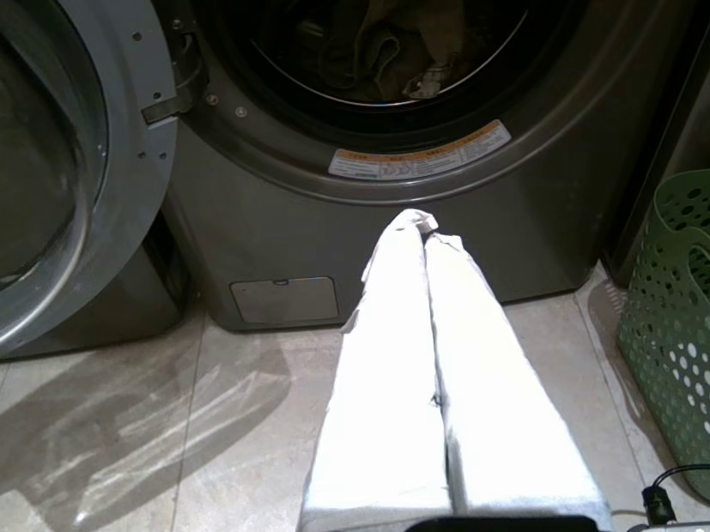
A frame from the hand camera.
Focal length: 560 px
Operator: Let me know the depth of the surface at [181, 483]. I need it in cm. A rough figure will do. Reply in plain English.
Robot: From the lens, the surface at [181, 483] is about 82cm away.
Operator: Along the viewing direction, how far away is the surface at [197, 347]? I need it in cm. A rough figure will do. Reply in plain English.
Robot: The distance from the camera to the surface at [197, 347] is 97cm.
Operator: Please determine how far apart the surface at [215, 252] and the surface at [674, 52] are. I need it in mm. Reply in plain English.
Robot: The actual distance between the surface at [215, 252] and the surface at [674, 52] is close to 642mm.
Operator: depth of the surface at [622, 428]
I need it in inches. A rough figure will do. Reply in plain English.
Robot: The z-distance from the camera to the surface at [622, 428] is 32in.
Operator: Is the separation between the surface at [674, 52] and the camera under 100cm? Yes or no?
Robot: yes
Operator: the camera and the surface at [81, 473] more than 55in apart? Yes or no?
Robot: no
